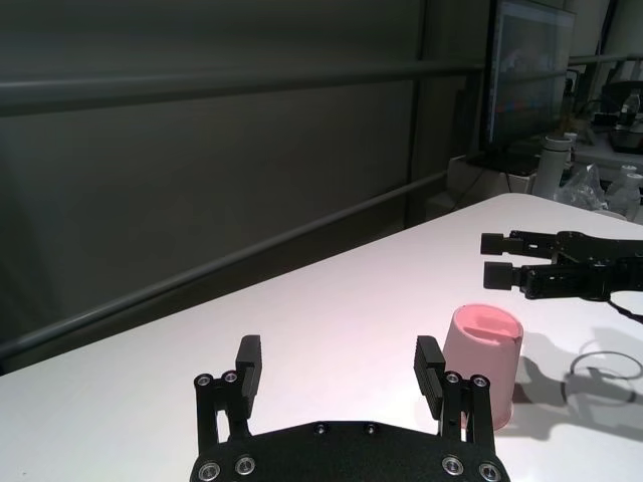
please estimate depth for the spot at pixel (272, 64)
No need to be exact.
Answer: 0.97 meters
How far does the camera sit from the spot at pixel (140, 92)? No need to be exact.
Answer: 0.57 meters
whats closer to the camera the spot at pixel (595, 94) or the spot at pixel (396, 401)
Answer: the spot at pixel (396, 401)
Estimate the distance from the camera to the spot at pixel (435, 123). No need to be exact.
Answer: 1.56 meters
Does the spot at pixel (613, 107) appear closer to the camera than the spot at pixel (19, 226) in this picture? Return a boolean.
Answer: false
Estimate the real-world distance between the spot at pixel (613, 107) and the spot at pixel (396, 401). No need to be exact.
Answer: 2.76 meters
